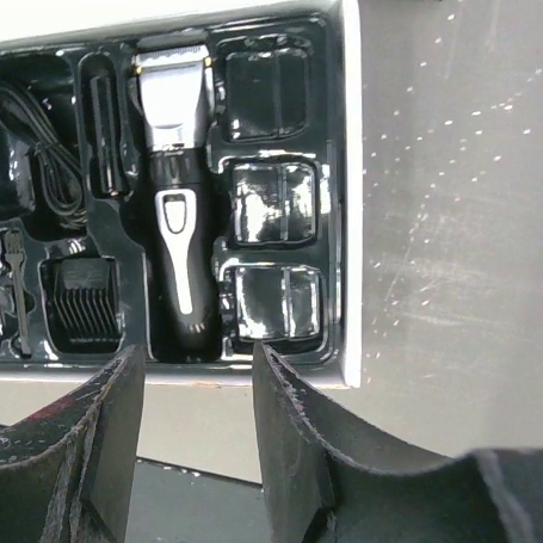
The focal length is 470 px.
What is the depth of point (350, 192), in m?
0.246
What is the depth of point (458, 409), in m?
0.315
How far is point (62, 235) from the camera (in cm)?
30.2
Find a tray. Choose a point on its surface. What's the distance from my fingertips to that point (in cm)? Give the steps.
Where the fingertips would meet: at (198, 354), depth ≈ 14.9 cm
Tray: at (276, 203), depth ≈ 26.8 cm
Forward = object depth − fingertip depth = 26.8 − 14.9 = 11.9 cm
Right of the fingertips ≈ 4.2 cm
Down from the fingertips ≈ -7.0 cm
Distance = √(forward² + right² + down²) = √(11.9² + 4.2² + (-7.0)²) = 14.4 cm
